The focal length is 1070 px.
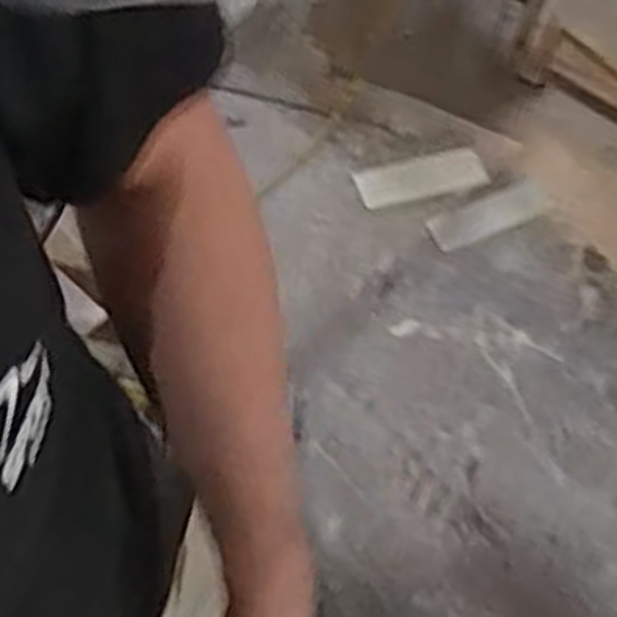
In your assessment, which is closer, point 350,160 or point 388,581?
point 388,581

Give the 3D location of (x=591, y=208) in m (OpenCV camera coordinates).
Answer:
(0.465, -0.166, 1.788)

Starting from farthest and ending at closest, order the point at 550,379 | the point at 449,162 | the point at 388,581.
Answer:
the point at 449,162 → the point at 550,379 → the point at 388,581

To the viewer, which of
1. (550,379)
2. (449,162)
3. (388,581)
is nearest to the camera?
(388,581)

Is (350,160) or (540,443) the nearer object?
(540,443)

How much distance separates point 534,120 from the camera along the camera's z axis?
186.8 centimetres

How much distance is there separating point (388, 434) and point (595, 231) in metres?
0.510

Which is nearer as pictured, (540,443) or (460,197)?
(540,443)

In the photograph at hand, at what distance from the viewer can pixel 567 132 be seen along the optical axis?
1.875m

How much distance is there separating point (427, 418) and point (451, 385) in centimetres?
6.5

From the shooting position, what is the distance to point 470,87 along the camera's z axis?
1878 mm

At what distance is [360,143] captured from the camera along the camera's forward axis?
1838 mm

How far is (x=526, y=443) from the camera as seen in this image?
157.8cm

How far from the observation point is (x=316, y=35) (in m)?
1.947

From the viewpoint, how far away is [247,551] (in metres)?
0.507

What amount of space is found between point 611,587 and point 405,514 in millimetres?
288

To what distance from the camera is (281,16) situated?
194.8cm

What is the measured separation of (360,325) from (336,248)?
14.0 cm

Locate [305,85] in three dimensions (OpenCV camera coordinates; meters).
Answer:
(-0.005, -0.395, 1.884)

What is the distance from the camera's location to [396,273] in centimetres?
168.3

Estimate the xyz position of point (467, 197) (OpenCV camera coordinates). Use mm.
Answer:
(259, -183, 1761)

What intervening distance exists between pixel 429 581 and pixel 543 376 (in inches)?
14.40

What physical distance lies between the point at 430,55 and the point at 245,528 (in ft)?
5.012
